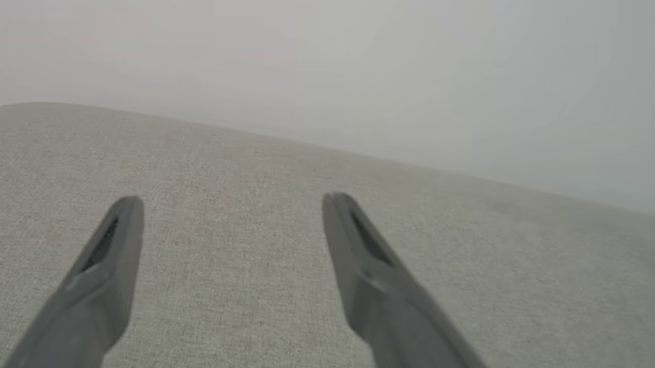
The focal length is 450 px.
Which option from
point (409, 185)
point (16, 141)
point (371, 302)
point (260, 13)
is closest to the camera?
point (371, 302)

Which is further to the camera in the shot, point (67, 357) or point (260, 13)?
point (260, 13)

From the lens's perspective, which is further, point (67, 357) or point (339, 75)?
point (339, 75)

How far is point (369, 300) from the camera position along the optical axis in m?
0.09

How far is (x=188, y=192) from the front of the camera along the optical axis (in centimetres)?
36.8

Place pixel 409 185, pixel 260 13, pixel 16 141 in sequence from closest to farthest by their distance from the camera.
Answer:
pixel 16 141, pixel 409 185, pixel 260 13

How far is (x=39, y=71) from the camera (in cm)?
61.0

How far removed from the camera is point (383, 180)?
479 millimetres

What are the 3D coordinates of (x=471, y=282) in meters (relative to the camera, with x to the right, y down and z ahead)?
(0.102, 0.071, 0.365)

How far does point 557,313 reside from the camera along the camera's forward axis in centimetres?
36.3

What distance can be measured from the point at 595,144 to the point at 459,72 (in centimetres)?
26.5

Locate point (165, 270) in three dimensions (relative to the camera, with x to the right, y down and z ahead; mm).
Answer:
(-105, 57, 289)

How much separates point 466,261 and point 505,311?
5.0 centimetres

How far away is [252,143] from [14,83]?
17.15 inches

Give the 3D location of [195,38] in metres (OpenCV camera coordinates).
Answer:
(-0.187, -0.210, 0.617)

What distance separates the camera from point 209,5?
0.60 metres

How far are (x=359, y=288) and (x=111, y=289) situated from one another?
0.04 metres

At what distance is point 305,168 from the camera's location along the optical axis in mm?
462

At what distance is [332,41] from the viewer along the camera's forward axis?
648 millimetres

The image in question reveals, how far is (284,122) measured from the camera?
704 mm

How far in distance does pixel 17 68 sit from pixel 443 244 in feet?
2.08

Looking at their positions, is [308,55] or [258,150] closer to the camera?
[258,150]

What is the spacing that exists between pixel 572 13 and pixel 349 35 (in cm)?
30.5
